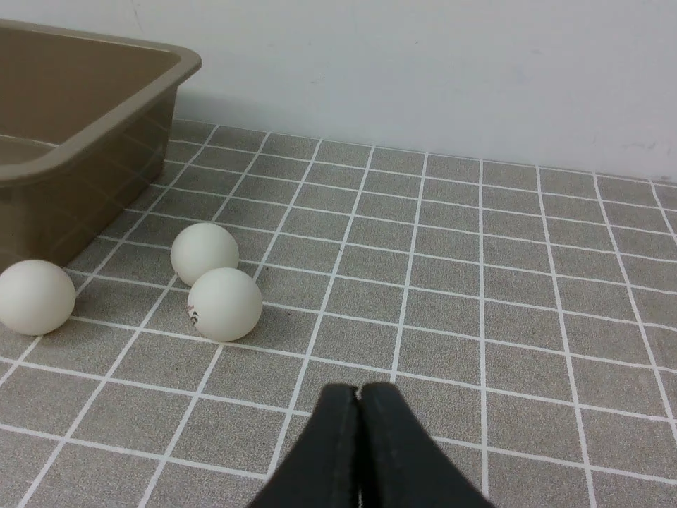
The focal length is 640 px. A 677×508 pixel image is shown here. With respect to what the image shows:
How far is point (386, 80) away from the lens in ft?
1.794

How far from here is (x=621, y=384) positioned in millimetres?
353

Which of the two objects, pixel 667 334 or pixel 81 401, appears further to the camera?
pixel 667 334

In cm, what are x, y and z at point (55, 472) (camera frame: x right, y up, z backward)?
(-12.4, -9.6, -28.0)

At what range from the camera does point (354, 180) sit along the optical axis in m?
0.524

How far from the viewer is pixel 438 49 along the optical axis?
524mm

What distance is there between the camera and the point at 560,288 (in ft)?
1.384

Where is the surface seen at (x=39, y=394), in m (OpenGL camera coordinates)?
(-0.148, -0.069, -0.316)

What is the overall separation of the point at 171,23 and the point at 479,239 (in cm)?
31.4

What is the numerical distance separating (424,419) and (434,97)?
0.318 meters

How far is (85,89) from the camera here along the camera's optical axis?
496 millimetres

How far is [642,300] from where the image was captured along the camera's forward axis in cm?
42.0

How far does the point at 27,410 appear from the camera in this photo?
308 mm

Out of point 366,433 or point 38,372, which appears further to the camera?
point 38,372

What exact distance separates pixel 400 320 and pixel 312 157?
0.218m

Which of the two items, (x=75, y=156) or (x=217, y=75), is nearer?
(x=75, y=156)

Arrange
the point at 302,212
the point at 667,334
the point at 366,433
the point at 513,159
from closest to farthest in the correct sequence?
the point at 366,433, the point at 667,334, the point at 302,212, the point at 513,159

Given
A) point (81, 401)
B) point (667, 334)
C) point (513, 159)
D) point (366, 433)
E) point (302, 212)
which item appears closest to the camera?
point (366, 433)

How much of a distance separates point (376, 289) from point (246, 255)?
91mm

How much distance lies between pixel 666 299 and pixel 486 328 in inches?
5.23

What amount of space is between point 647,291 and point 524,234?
92 mm

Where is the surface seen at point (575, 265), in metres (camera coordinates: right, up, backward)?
(0.165, -0.008, -0.446)

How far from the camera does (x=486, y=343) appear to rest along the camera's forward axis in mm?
372
